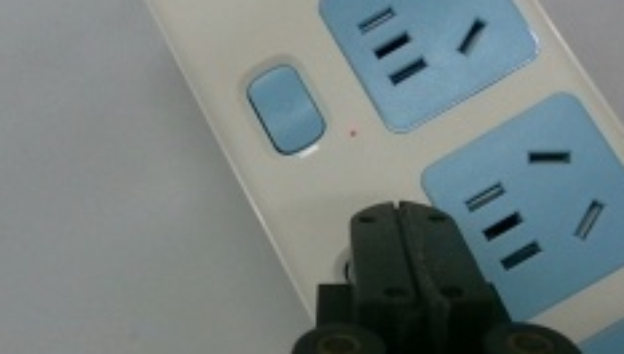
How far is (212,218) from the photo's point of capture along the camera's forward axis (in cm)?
14.9

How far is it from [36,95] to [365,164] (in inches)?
3.99

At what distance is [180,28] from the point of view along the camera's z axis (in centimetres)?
12.9

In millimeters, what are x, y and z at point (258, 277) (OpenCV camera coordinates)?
(-13, 25, 143)

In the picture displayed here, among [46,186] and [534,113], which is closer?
[534,113]

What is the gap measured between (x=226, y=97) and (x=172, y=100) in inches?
1.53

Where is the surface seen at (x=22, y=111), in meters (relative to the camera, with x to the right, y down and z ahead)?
(-0.079, -0.018, 0.164)

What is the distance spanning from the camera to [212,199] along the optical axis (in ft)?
0.491

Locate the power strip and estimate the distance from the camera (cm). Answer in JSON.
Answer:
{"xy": [413, 103], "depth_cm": 11.5}

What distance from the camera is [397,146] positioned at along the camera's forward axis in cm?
11.4

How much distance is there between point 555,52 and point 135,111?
0.106m

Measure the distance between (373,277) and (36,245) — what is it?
0.365 ft

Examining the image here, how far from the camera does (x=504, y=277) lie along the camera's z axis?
10.5 centimetres

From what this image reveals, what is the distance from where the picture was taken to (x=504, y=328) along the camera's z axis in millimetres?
71

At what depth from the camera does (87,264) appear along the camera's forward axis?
152mm

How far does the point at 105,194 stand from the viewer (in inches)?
6.11

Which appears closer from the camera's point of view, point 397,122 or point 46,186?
point 397,122

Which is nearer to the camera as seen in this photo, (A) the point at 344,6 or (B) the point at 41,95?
(A) the point at 344,6
